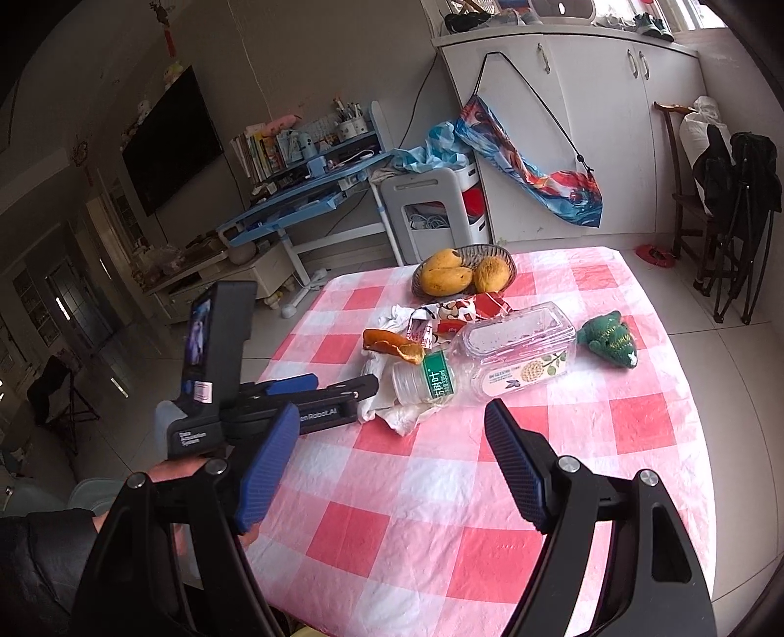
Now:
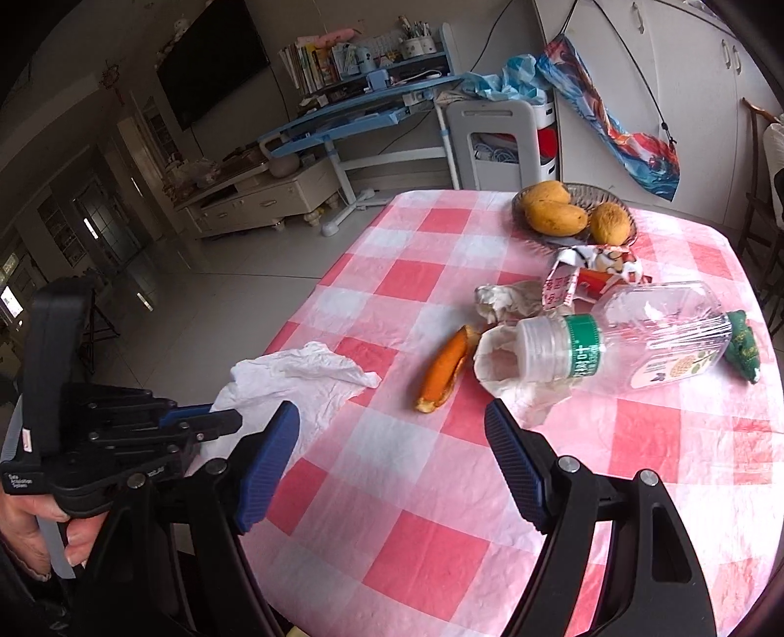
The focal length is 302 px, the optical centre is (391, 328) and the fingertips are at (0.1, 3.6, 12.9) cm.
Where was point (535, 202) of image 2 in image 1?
[426, 272]
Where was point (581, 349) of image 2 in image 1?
[433, 375]
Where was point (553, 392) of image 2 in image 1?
[427, 410]
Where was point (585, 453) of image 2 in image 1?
[457, 449]
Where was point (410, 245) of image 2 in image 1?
[337, 322]
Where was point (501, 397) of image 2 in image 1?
[389, 418]
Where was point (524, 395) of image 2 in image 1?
[406, 414]
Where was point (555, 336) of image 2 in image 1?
[413, 370]
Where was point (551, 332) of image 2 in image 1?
[410, 368]
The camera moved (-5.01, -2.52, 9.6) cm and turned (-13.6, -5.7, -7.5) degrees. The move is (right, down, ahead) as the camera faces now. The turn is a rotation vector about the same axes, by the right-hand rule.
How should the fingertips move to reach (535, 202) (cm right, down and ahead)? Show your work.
Match in image 1: (426, 272)
Lens distortion: too large to triangulate
Depth: about 26.8 cm
Right of the camera: about 14.9 cm
Down from the camera: about -13.1 cm
Offset = (right, down, depth) - fingertips = (14.9, -13.1, 26.8) - (0.1, 3.6, 12.9) = (14.8, -16.7, 13.9) cm
Between the fingers? no
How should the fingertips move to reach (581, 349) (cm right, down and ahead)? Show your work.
Match in image 1: (433, 375)
Lens distortion: too large to triangulate
Depth: about 14.6 cm
Right of the camera: about 10.7 cm
Down from the camera: about 1.2 cm
Offset = (right, down, depth) - fingertips = (10.7, 1.2, 14.6) - (0.1, 3.6, 12.9) = (10.6, -2.4, 1.7) cm
Between the fingers? no
